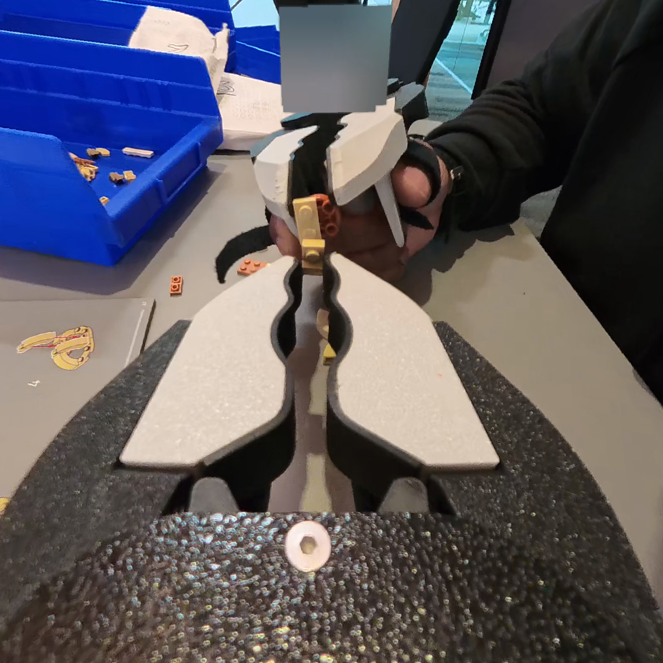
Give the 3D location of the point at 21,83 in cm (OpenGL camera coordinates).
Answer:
(-32.8, 26.3, -35.1)

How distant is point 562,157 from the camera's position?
12.98 inches

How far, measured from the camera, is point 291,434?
0.255 ft

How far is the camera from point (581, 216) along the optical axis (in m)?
0.306

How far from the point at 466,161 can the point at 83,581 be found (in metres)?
0.319

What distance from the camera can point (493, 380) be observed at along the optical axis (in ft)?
0.269

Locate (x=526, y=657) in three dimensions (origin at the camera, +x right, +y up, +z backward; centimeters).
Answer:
(2.1, -3.4, -4.6)

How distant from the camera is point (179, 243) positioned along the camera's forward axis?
298mm

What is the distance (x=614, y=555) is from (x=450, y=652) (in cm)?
2.9

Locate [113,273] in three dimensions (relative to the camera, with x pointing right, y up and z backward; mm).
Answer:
(-163, 45, -267)

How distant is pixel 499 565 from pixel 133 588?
0.045m

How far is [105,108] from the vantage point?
0.358m

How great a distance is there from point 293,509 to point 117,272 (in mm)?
208

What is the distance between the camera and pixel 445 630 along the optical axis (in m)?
0.047

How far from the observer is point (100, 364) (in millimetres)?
215

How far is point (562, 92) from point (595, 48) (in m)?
0.034

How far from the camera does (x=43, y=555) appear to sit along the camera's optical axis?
5.3 cm
